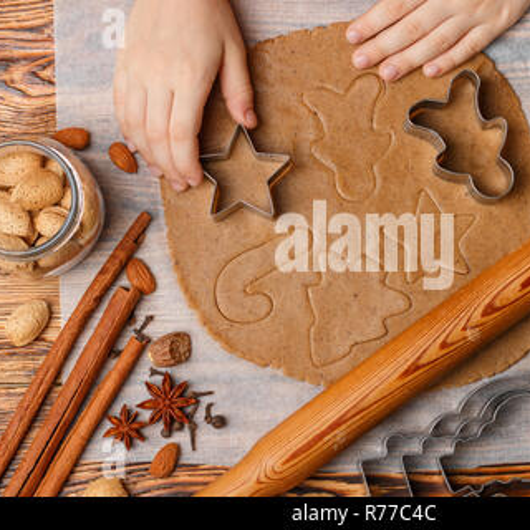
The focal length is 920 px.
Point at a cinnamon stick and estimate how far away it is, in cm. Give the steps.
Location: (73, 393)
Edge pixels: (15, 496), (131, 289)
Size in the image = √((131 − 15)² + (496 − 289)²) = 237 px
Real size ≈ 15.6 cm
Distance from the camera = focal length × real size / size in the image = 920 × 15.6 / 237 = 60.6 cm
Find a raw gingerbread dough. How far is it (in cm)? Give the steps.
Location: (355, 184)
Edge pixels: (186, 293), (524, 121)
Size in the image = √((524 − 186)² + (293 − 121)²) = 379 px
Real size ≈ 25.6 cm
Distance from the camera = focal length × real size / size in the image = 920 × 25.6 / 379 = 62.1 cm
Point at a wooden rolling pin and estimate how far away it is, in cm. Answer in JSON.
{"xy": [471, 315], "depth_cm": 58.0}
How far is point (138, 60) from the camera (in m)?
0.61
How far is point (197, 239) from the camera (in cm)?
61.7
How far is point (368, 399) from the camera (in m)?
0.58
